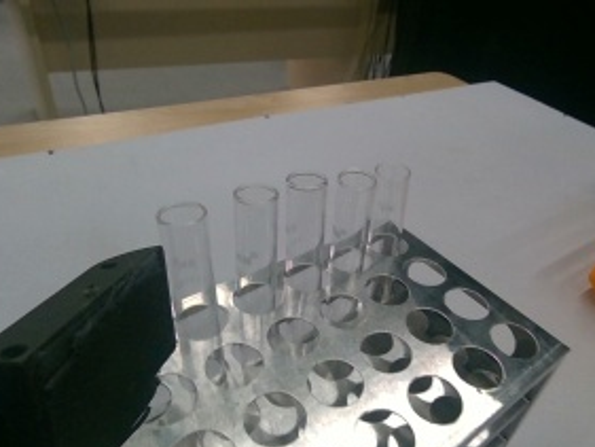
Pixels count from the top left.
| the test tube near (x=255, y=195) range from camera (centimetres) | 16.0 |
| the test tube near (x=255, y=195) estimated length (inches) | 1.8 |
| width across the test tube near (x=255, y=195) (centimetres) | 1.4 |
